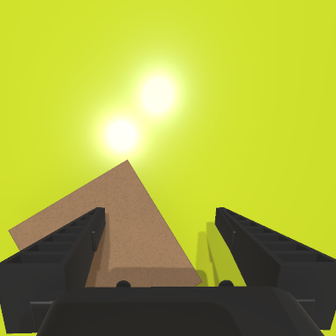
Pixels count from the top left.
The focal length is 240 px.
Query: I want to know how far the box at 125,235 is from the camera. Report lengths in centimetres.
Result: 16.0
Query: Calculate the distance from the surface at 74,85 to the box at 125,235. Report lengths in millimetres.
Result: 128
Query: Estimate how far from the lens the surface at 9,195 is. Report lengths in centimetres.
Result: 17.4
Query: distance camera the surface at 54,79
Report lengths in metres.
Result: 0.191
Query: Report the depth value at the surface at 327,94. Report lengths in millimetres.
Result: 220
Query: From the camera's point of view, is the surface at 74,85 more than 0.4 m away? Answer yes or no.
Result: no
